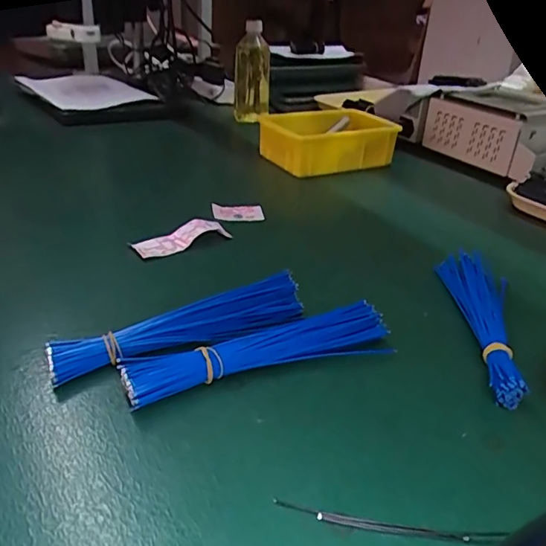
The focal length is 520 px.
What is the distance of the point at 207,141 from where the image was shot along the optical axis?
118.9 centimetres

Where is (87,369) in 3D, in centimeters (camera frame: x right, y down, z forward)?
(-13.1, 6.8, 36.8)

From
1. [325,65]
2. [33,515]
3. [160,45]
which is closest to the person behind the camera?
[33,515]

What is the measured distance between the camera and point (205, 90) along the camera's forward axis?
1168 millimetres

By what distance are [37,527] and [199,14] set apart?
4.040ft

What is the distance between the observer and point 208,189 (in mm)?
1335

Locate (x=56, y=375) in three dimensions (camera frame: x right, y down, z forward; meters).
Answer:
(-0.147, 0.069, 0.355)

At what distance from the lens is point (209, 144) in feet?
3.91

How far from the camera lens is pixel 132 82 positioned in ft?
3.66

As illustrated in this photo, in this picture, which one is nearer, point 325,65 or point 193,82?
point 193,82

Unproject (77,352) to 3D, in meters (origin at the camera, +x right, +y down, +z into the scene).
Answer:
(-0.137, 0.055, 0.365)

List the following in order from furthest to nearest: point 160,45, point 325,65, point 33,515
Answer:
point 325,65, point 160,45, point 33,515

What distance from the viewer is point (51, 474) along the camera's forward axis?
0.970 feet

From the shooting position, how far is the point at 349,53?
144.6 cm

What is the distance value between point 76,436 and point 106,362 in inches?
2.62

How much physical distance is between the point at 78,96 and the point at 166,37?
224 millimetres

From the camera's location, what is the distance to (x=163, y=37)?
1.07 m

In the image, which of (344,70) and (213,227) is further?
(344,70)

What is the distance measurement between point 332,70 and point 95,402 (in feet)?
4.39

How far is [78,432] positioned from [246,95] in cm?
80.3

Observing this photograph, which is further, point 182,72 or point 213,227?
point 182,72

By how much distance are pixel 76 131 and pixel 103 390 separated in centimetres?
74.1

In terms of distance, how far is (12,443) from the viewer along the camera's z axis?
31.3 cm
